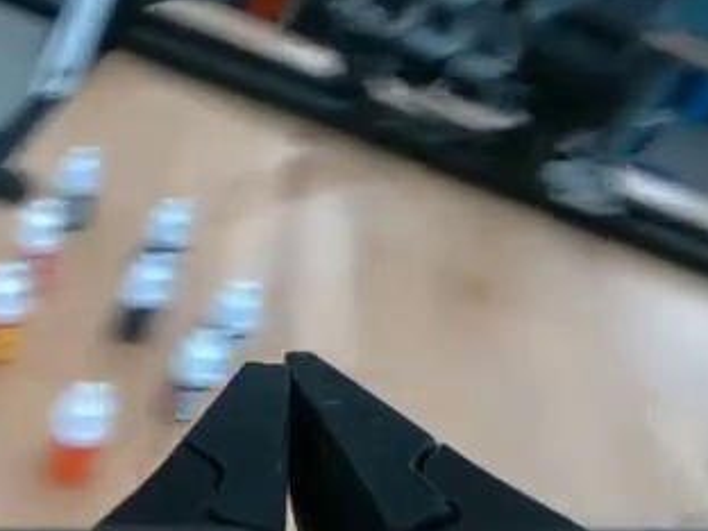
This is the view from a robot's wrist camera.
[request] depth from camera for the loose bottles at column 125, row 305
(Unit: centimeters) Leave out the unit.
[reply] 33.4
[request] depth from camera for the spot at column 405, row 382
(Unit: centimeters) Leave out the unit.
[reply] 41.1
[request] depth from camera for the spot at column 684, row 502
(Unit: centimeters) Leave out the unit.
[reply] 43.7
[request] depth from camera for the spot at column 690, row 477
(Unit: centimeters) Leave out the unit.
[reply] 45.9
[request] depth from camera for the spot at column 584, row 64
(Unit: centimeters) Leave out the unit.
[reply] 58.0
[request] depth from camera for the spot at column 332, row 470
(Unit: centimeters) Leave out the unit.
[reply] 7.9
